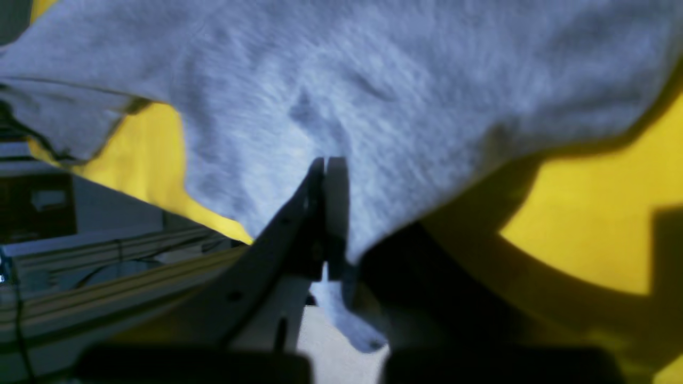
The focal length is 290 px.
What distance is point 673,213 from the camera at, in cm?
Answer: About 7.1 cm.
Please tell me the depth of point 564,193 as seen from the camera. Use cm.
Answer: Estimated at 8.1 cm.
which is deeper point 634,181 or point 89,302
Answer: Point 89,302, by depth.
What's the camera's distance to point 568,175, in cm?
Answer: Depth: 7.9 cm.
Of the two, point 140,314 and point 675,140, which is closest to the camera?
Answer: Point 675,140, I think.
